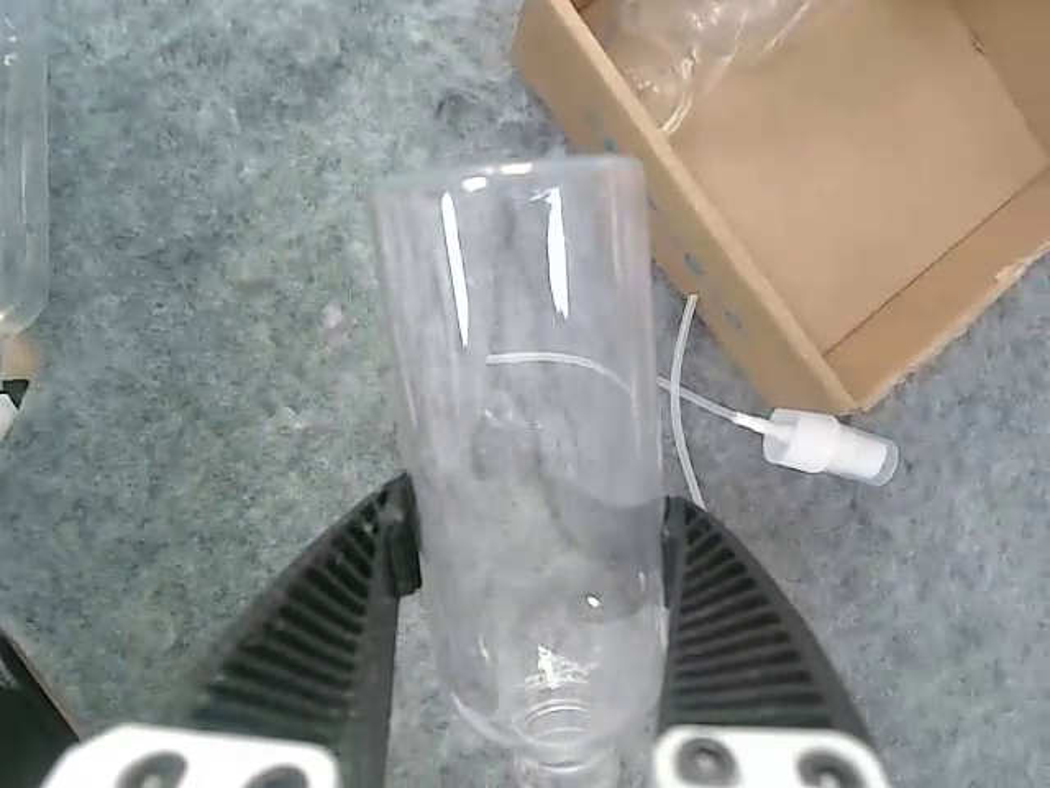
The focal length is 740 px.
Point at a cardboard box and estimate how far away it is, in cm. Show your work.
Position in the image: (847, 201)
Edges: (781, 48), (781, 406)
Apparent size = 406 - 48 = 358 px
Physical size ≈ 13.9 cm
Depth = focal length × physical size / apparent size = 740 × 13.9 / 358 = 28.7 cm
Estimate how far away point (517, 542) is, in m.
0.125
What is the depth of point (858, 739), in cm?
7.9
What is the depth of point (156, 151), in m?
0.246
